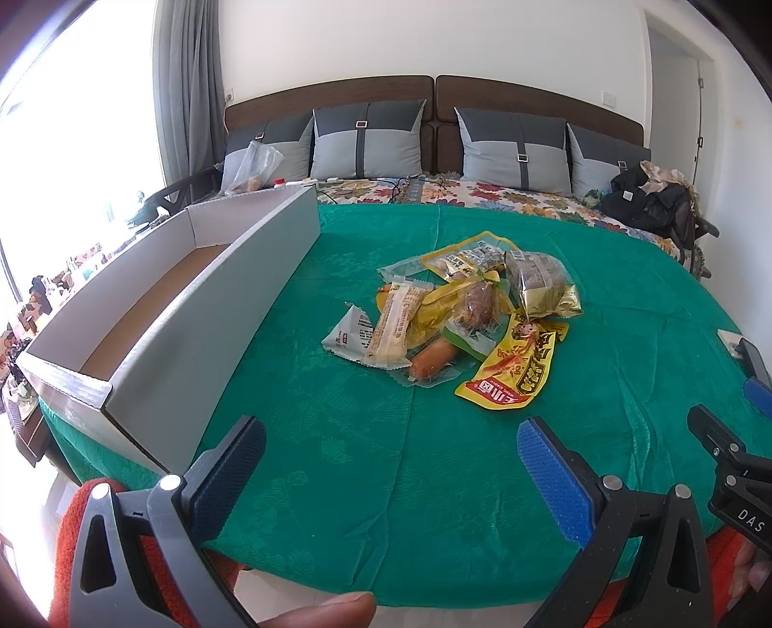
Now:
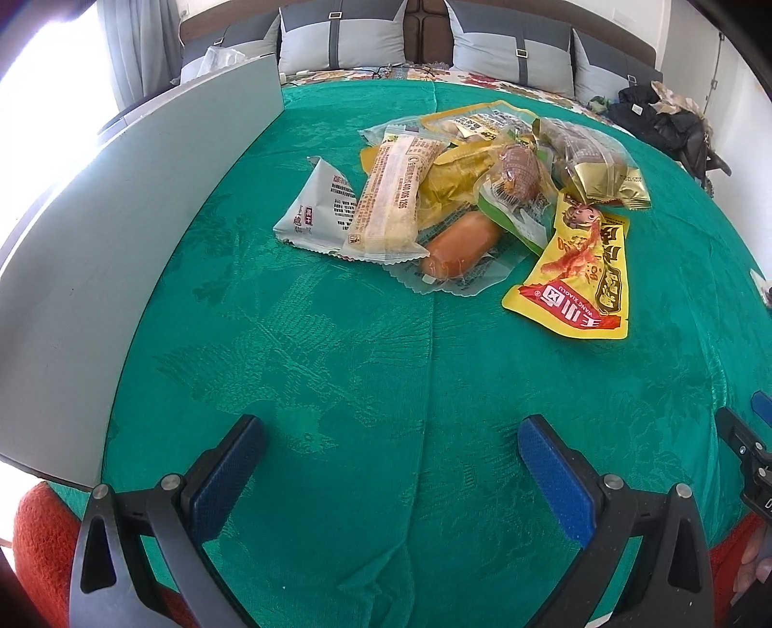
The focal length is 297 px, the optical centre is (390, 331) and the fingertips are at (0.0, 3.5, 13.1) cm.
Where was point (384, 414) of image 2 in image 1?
[380, 446]
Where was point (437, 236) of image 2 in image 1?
[419, 353]
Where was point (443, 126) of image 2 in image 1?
[436, 264]
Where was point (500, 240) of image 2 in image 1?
[457, 354]
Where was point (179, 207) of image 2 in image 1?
[250, 309]
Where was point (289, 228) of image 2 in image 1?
[332, 343]
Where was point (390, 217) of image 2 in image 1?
[391, 342]
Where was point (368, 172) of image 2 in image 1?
[380, 310]
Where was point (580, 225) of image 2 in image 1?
[521, 337]
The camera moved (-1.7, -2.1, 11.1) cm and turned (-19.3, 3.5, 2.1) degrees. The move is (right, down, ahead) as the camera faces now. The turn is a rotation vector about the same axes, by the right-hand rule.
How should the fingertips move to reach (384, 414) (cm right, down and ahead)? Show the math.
In image 1: (380, 446)
Lens distortion: too large to triangulate
Depth ≈ 11.5 cm
Right of the camera = (x − centre x) × depth ÷ focal length = (384 − 390) × 11.5 ÷ 297 = -0.2 cm
Down from the camera = (y − centre y) × depth ÷ focal length = (414 − 331) × 11.5 ÷ 297 = 3.2 cm
Offset = (right, down, depth) − fingertips = (-0.2, 3.2, 11.5) − (0.0, 3.5, 13.1) = (-0.2, -0.3, -1.6) cm
Between the fingers? yes
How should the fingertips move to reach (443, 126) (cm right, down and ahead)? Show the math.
In image 1: (436, 264)
Lens distortion: too large to triangulate
Depth ≈ 23.5 cm
Right of the camera ≈ 5.1 cm
Down from the camera ≈ -19.9 cm
Offset = (right, down, depth) − fingertips = (5.1, -19.9, 23.5) − (0.0, 3.5, 13.1) = (5.1, -23.4, 10.4) cm
Between the fingers? no
